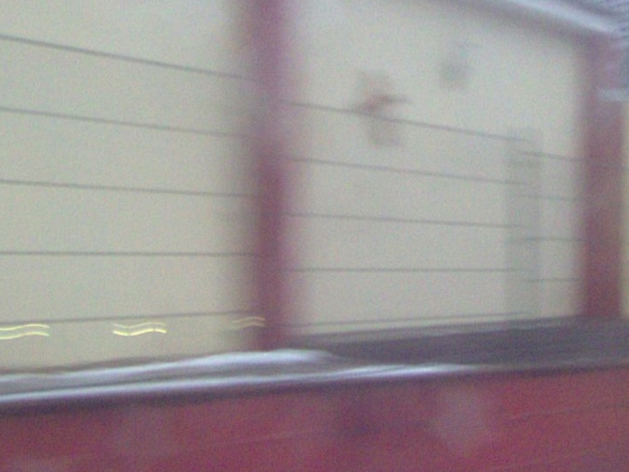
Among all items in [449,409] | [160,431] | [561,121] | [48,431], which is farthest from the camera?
[561,121]

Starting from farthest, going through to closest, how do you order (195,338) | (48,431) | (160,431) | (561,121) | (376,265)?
(561,121) → (376,265) → (195,338) → (160,431) → (48,431)

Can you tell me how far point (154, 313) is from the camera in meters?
5.97

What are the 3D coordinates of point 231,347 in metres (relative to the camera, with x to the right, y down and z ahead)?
(-0.57, 0.73, 6.31)

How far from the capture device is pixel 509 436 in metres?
5.34

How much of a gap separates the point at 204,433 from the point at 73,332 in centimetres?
201

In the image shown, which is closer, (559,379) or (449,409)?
(449,409)

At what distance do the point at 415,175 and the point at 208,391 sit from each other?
13.2 feet

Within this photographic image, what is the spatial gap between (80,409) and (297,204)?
122 inches

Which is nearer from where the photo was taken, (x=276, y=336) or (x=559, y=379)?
(x=559, y=379)

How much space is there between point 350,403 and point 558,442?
1855mm

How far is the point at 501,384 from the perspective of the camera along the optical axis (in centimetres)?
528

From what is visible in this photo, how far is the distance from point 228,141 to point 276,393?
8.51ft

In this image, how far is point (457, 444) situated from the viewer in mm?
5001

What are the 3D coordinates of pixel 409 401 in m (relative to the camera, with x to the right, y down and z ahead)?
(0.49, 0.83, 4.81)

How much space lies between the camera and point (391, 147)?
7427 millimetres

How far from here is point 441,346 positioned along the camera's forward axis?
263 inches

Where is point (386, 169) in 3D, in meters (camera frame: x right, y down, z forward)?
(0.57, -0.50, 7.39)

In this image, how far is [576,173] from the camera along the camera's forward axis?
9108 millimetres

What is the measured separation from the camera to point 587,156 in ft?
30.1

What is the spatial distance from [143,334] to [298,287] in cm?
115

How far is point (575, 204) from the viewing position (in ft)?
29.9
